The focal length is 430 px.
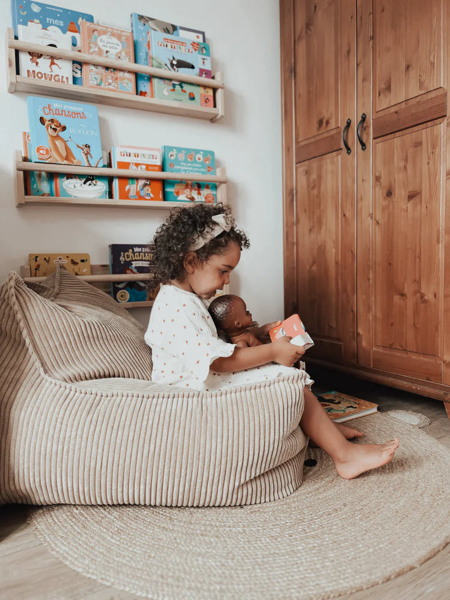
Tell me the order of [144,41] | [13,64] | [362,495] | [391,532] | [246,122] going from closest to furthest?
[391,532], [362,495], [13,64], [144,41], [246,122]

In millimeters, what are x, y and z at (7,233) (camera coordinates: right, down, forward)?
(-811, -248, 1601)

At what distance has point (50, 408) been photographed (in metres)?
0.92

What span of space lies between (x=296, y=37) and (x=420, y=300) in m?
1.38

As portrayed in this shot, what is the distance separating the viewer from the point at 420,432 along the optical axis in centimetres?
136

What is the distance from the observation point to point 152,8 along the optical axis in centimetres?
183

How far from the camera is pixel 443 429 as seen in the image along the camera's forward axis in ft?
4.63

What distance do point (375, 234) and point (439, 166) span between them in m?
0.32

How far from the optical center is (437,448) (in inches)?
48.9

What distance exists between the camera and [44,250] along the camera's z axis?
5.44ft

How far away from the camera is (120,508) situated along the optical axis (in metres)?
0.97

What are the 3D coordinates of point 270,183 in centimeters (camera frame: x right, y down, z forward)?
(23, -59, 217)

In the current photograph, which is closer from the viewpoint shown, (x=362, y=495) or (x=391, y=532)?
(x=391, y=532)

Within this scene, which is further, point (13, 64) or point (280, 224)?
point (280, 224)

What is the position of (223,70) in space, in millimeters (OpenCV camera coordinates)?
(-7, -1085, 2027)

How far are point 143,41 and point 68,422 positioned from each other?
5.18 feet

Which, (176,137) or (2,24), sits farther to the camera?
(176,137)

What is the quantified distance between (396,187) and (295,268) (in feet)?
2.12

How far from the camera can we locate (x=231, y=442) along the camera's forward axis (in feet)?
3.06

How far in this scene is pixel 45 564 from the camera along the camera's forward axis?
790 millimetres

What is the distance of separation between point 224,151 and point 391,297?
1.04m

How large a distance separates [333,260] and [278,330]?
0.67 meters

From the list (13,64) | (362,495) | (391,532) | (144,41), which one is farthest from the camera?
(144,41)
